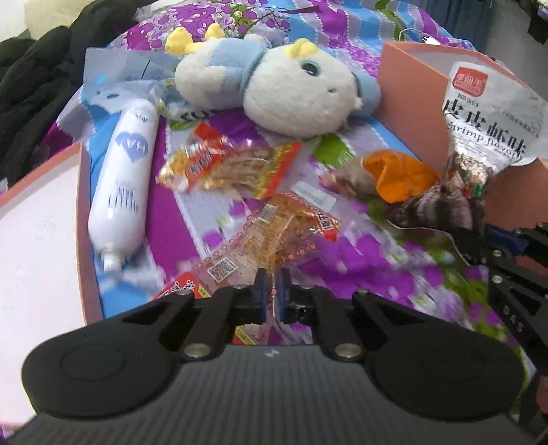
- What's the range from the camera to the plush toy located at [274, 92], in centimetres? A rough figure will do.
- about 24 cm
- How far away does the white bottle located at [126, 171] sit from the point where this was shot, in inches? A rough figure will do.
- about 9 in
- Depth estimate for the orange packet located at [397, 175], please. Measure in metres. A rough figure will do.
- about 0.22 m
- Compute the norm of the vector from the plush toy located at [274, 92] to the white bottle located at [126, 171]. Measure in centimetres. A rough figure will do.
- about 17 cm
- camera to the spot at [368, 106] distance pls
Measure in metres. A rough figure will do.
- about 0.29 m
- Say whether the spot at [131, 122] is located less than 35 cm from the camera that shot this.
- yes
